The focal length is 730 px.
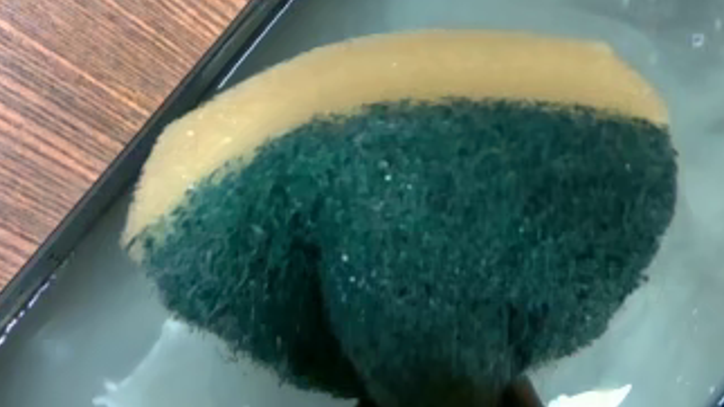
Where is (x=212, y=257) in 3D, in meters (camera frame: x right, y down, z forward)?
(-0.014, 0.005, 0.072)

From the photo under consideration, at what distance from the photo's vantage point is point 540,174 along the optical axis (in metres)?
0.07

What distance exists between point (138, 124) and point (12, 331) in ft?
0.17

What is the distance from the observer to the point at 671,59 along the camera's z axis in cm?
18.0

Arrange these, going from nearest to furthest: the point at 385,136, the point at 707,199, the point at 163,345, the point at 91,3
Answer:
the point at 385,136
the point at 91,3
the point at 163,345
the point at 707,199

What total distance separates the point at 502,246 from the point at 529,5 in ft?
0.37

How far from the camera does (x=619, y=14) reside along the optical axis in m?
0.17

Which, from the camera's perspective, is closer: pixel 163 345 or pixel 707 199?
pixel 163 345

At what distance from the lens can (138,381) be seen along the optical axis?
174 millimetres

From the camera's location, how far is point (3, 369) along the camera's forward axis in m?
0.17

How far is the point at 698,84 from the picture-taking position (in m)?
0.18

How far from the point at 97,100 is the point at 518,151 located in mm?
113

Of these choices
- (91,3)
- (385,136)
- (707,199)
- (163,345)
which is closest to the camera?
(385,136)

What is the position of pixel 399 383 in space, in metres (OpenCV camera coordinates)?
(0.004, 0.018, 0.074)

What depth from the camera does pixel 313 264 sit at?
0.07m

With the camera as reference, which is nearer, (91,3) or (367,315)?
(367,315)

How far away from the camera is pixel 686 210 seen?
0.19 meters

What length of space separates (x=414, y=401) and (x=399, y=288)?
12 millimetres

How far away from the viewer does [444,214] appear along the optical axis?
0.234ft

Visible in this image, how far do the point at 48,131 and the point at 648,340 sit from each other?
0.16 m

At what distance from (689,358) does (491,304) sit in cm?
16.2

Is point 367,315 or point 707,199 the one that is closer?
point 367,315

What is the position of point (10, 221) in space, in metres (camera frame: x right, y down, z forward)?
(-0.072, 0.003, 0.162)
